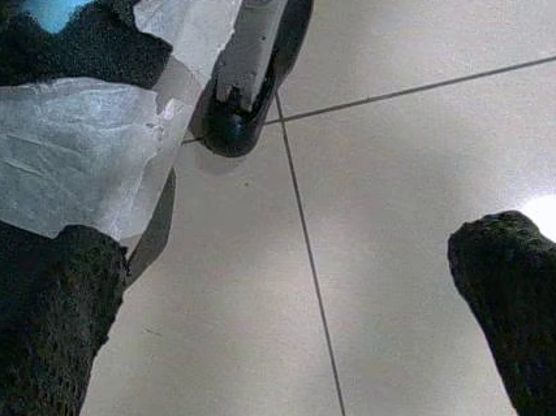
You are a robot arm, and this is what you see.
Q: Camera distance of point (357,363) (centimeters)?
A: 57.5
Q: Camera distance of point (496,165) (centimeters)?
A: 53.9
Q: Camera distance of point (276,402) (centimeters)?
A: 58.2
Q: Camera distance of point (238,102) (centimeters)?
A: 49.4
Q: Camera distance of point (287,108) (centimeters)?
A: 55.2
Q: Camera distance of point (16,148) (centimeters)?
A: 11.6
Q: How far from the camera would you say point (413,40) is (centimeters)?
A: 53.0
